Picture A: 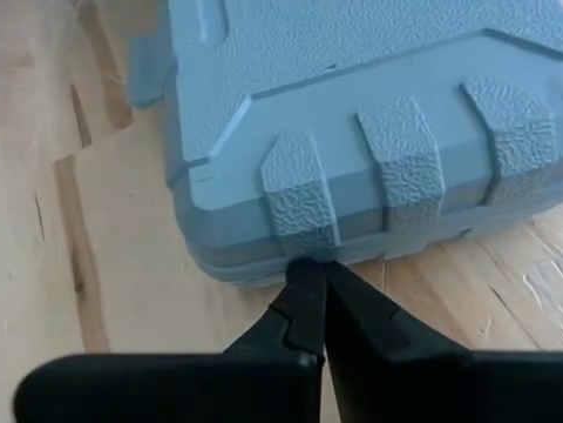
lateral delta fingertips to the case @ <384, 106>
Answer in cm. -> 1.4 centimetres to the right
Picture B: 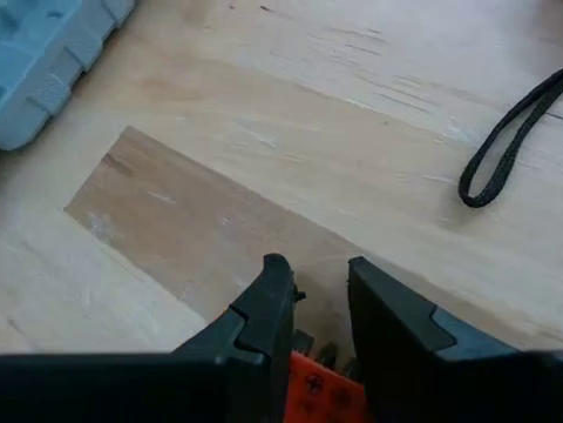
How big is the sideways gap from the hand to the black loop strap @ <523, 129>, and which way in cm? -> 5.7 centimetres to the right
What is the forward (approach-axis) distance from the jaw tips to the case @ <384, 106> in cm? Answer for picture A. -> 0.7 centimetres
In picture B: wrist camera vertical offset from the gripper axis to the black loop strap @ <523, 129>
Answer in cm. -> 4.0 centimetres up
